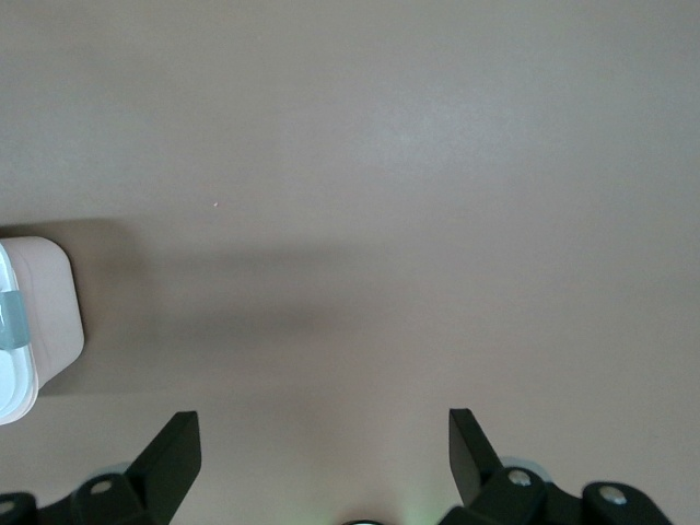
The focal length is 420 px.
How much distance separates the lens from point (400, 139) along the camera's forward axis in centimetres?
56.6

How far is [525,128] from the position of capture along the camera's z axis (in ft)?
1.832

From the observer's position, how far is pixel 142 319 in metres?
0.627

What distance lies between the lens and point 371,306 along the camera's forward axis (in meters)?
0.613

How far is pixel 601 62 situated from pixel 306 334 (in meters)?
0.537

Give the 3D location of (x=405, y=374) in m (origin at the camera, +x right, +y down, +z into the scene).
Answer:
(0.078, 0.165, 0.631)

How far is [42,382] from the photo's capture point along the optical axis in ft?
1.718

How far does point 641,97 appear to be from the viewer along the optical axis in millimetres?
546

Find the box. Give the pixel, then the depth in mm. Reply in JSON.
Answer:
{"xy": [38, 328], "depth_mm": 513}

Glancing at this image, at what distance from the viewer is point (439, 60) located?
54.5cm

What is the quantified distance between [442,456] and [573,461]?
0.203 m

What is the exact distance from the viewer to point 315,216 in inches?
23.23

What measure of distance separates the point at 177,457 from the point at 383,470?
60.3 centimetres

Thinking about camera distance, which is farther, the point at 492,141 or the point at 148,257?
the point at 148,257

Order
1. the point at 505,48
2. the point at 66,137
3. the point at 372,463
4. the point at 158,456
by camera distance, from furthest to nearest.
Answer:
1. the point at 372,463
2. the point at 66,137
3. the point at 505,48
4. the point at 158,456

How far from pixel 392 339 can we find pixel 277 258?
20.4 centimetres

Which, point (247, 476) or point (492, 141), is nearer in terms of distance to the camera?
point (492, 141)

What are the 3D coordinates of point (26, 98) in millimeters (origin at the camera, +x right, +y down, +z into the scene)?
(-443, -225, 570)
